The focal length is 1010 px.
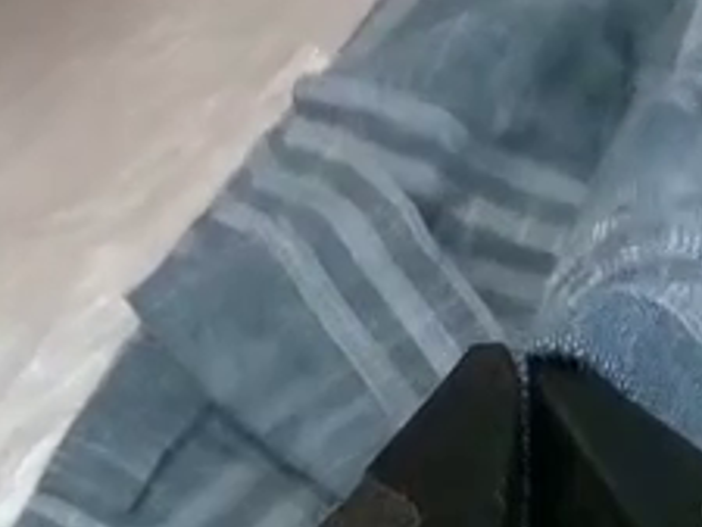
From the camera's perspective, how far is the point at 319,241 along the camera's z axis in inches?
10.31

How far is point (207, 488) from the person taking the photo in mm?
250

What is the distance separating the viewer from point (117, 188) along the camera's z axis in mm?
300

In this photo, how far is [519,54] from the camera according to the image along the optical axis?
0.278m

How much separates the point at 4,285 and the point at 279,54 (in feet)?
0.356

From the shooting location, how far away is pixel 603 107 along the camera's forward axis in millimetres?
287

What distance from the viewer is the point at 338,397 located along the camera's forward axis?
249 mm

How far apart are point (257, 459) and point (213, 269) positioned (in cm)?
4.9

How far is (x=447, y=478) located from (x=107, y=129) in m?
0.253

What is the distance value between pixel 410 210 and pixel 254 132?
0.071m

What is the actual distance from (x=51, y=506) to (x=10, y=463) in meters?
0.026

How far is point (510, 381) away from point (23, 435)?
0.665 feet

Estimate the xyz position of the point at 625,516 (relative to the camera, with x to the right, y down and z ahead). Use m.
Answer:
(0.019, 0.017, 0.068)

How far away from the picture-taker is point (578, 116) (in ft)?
0.930

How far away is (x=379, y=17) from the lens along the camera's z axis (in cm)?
30.9

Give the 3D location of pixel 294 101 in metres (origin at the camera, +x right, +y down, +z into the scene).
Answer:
(-0.015, -0.046, 0.287)

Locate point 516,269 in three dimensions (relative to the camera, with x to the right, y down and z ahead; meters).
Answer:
(0.045, 0.001, 0.268)

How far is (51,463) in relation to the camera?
252 millimetres
